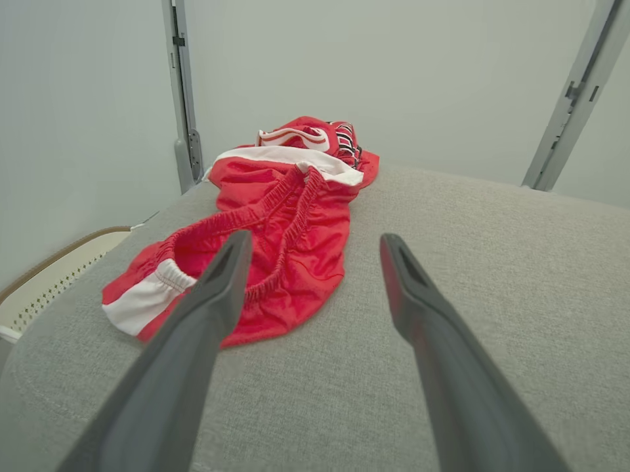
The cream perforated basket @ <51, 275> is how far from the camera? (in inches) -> The cream perforated basket @ <51, 275> lies at roughly 23.4 inches from the camera.
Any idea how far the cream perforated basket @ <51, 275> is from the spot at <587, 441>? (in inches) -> As the crow flies, the cream perforated basket @ <51, 275> to the spot at <587, 441> is 31.1 inches.
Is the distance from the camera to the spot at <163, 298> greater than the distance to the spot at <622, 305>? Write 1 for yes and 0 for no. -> 0
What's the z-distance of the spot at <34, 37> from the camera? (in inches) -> The camera sees the spot at <34, 37> at a depth of 18.5 inches.
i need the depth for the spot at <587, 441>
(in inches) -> From the viewpoint of this photo, the spot at <587, 441> is 7.8 inches away.
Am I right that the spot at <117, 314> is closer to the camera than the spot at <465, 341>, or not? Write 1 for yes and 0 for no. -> 0
